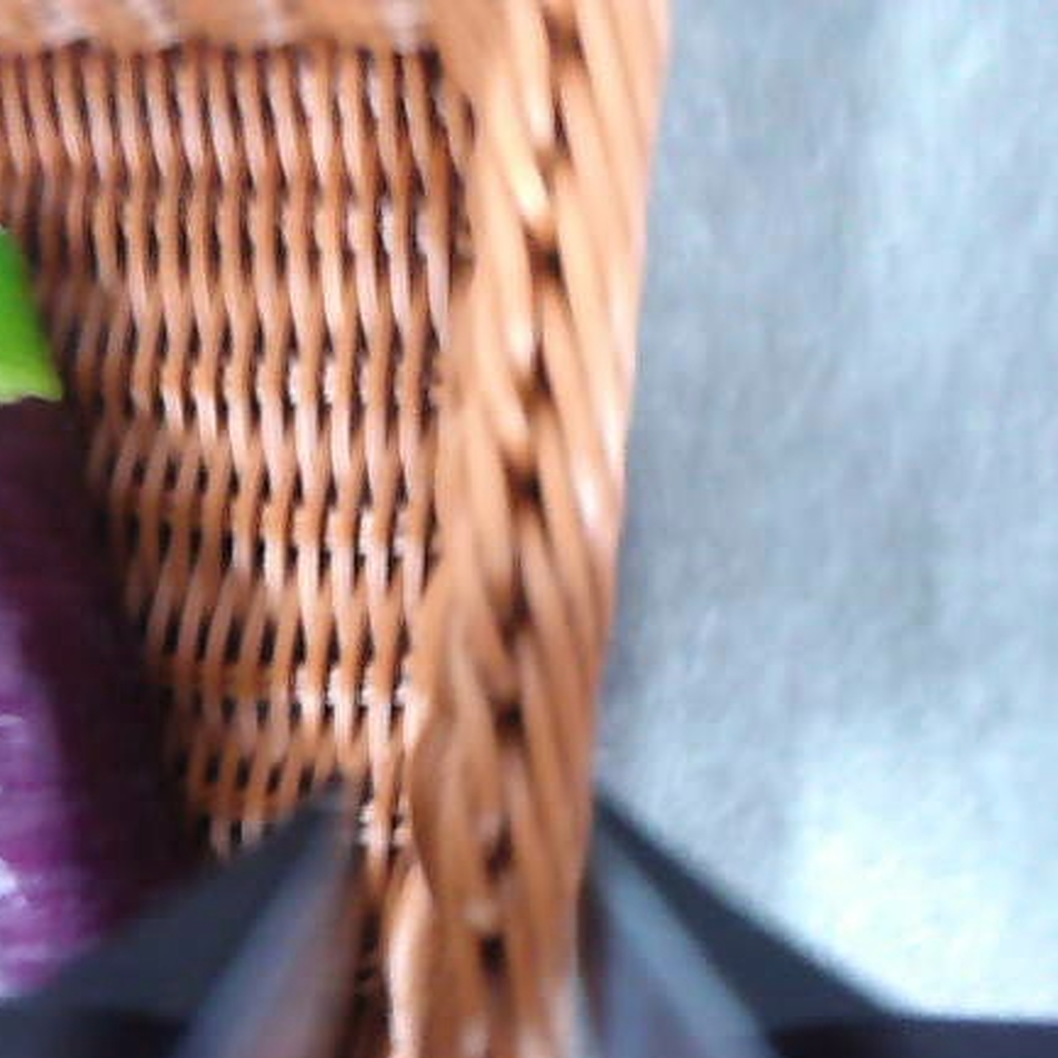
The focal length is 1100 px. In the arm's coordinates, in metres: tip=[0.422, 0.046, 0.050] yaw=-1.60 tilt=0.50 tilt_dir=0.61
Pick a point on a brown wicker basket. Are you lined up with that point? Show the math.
Brown wicker basket: pixel (331, 233)
Spot straight below the gripper: (470, 795)
Error right in the picture ~ -0.027 m
Error up in the picture ~ 0.076 m
Picture right, in the arm's axes = (cos(yaw), sin(yaw)) = (cos(-1.60), sin(-1.60)) = (-0.029, -1.000)
Picture up, in the arm's axes = (-sin(yaw), cos(yaw)) = (1.000, -0.029)
Move = error right * picture right + error up * picture up = -0.027 * (-0.029, -1.000) + 0.076 * (1.000, -0.029) = (0.077, 0.025) m
New position = tip + move = (0.422, 0.046) + (0.077, 0.025) = (0.499, 0.071) m
Distance to move = sqrt(0.077**2 + 0.025**2) = 0.081 m
Lined up (within 0.02 m)? 0.081 >= 0.02, so no
